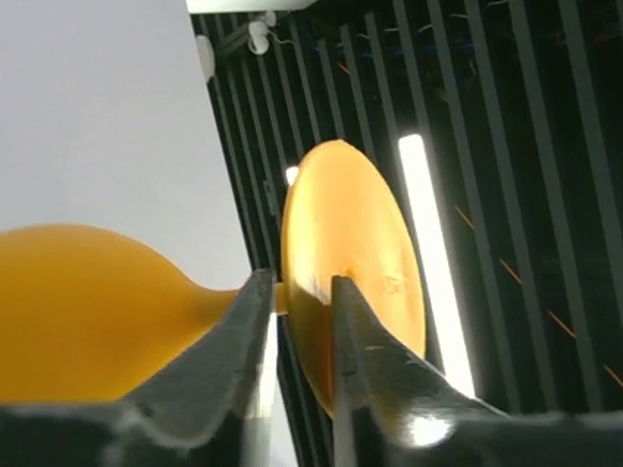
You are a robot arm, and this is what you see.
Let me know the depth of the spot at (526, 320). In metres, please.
It's roughly 1.903 metres from the lens.

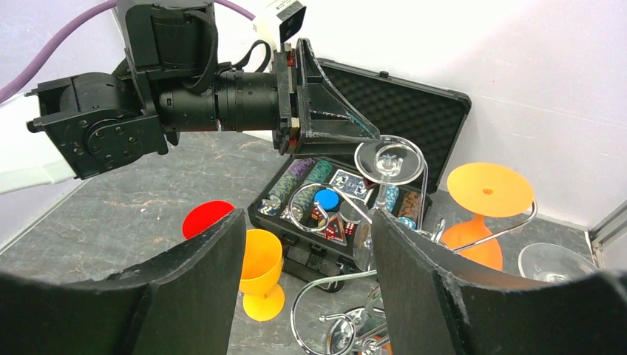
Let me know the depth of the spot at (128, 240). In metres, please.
It's roughly 0.652 metres from the lens.

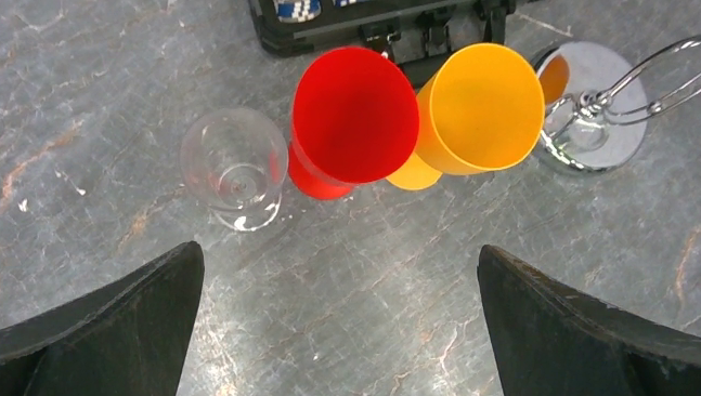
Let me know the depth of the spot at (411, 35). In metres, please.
It's roughly 0.459 metres from the lens.

